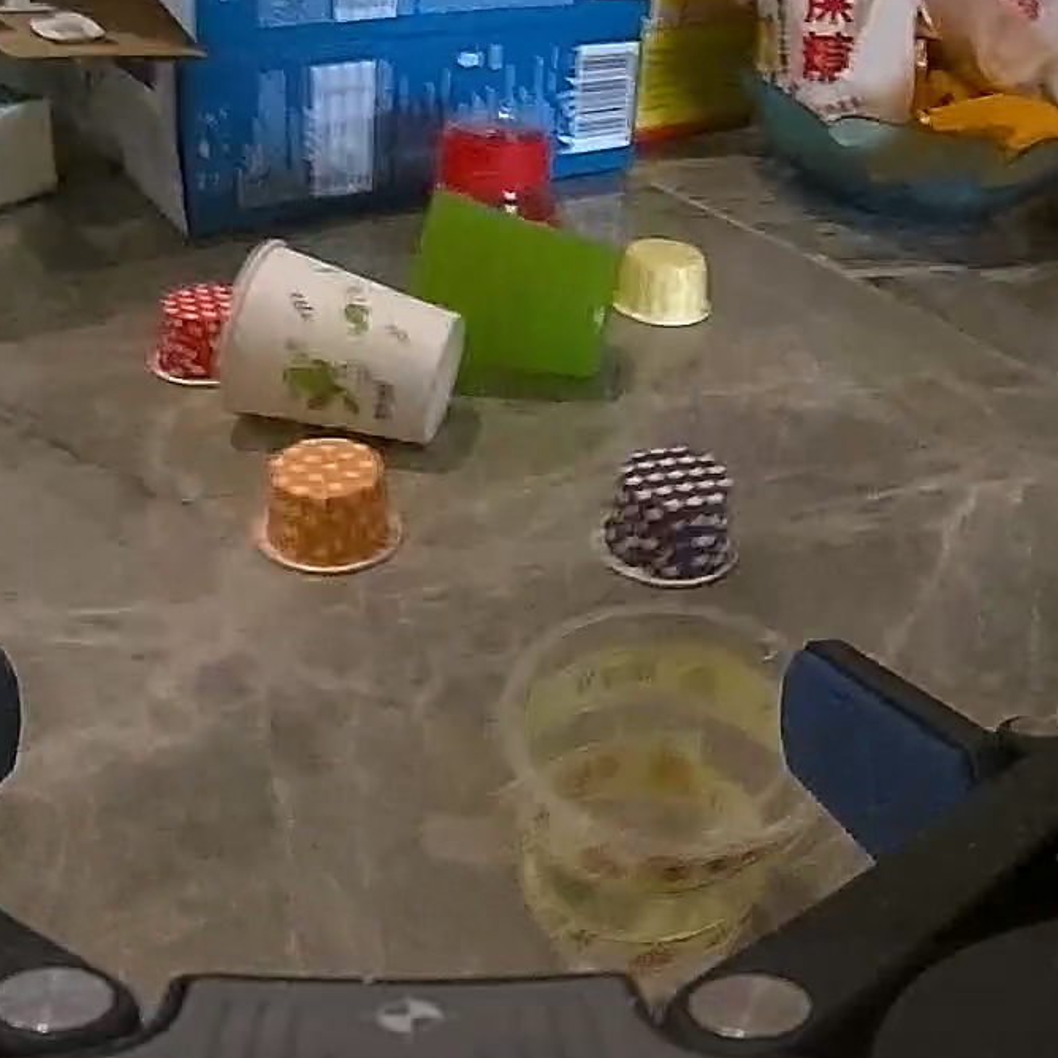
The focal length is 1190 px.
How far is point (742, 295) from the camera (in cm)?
60.2
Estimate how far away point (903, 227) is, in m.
0.699
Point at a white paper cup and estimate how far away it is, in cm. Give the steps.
Location: (322, 347)
Opposite edges: (229, 320), (458, 371)
Size in the image = sqrt((458 - 229)^2 + (371 - 320)^2) = 235 px
Real size ≈ 8.9 cm
Distance = focal length * real size / size in the image = 1190 * 8.9 / 235 = 45.1 cm
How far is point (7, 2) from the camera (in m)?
0.702
